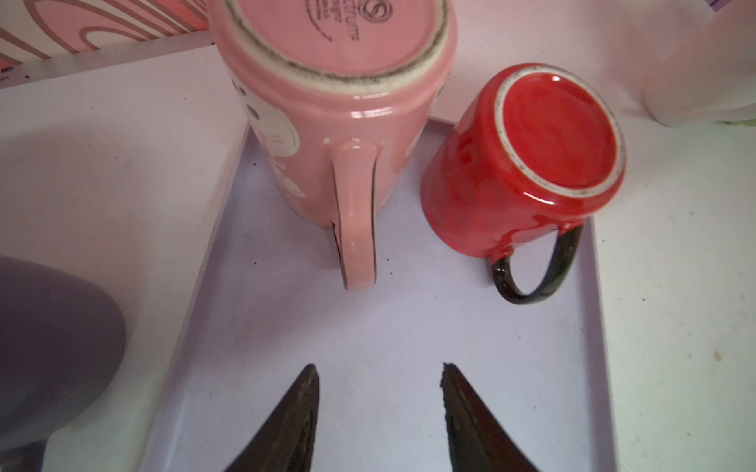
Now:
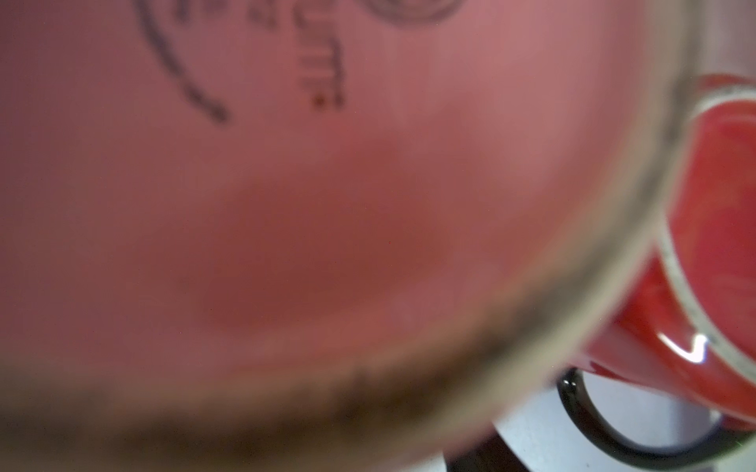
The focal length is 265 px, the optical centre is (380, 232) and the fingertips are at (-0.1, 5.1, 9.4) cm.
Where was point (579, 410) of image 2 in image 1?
[504, 285]
